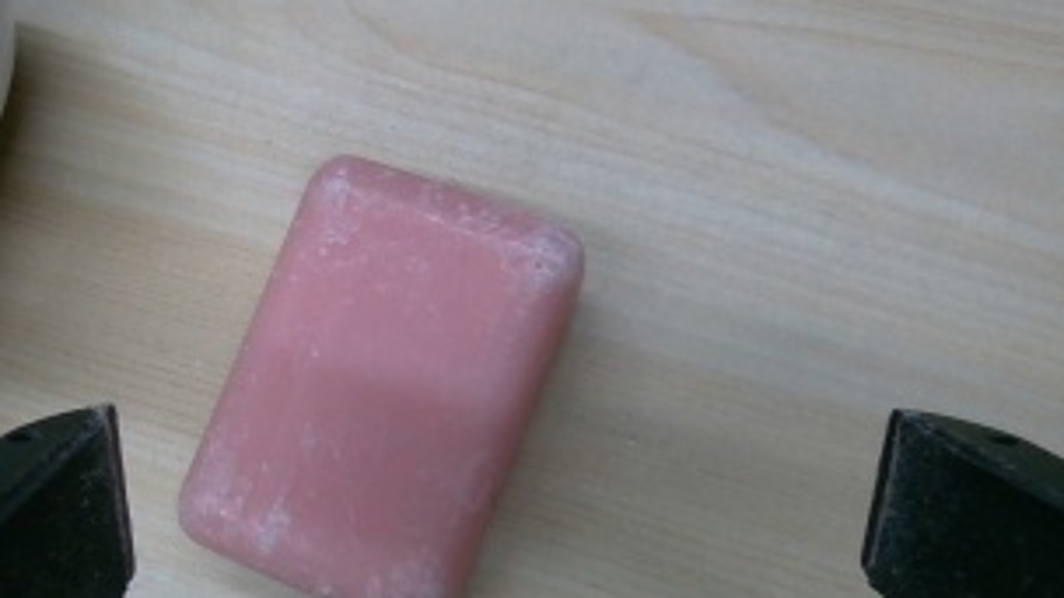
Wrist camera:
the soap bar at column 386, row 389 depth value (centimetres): 13.1
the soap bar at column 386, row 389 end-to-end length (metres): 0.075
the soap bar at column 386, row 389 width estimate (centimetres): 5.2
